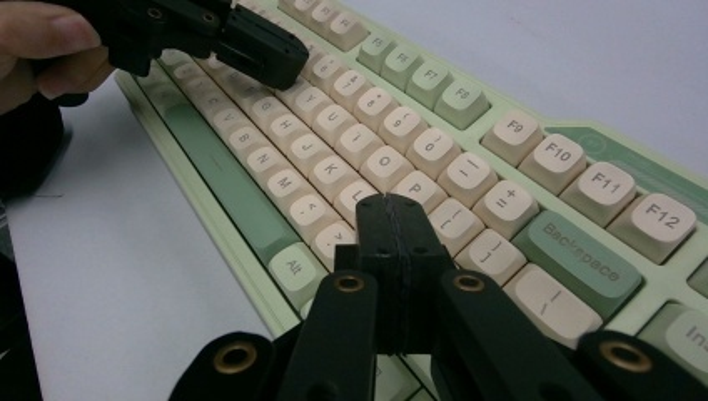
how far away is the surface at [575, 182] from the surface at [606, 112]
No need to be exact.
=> approx 0.09 metres
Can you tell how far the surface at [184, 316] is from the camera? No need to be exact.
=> It's 0.16 metres away.
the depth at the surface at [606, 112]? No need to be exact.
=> Roughly 0.19 metres.
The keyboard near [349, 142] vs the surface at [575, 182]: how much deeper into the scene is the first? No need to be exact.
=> By about 0.03 metres.
